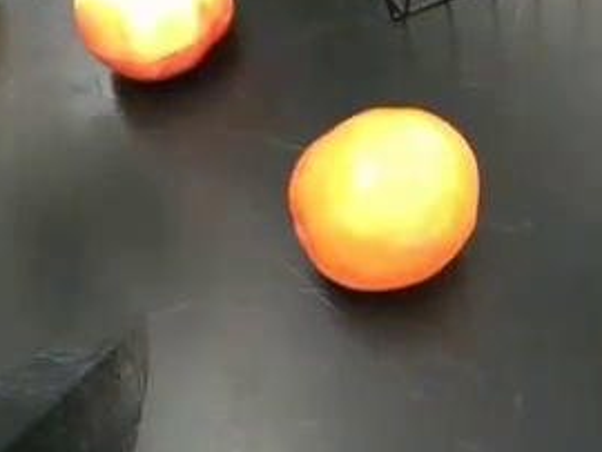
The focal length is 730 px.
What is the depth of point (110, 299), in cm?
33.2
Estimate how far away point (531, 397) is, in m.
0.289
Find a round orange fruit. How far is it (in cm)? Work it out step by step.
Location: (384, 199)
Edge pixels: (294, 230), (478, 169)
Size in pixels = √((478 - 294)² + (230 - 169)²) = 194 px
True size ≈ 7.7 cm
Depth = focal length × true size / size in pixels = 730 × 7.7 / 194 = 29.0 cm
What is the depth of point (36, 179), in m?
0.376
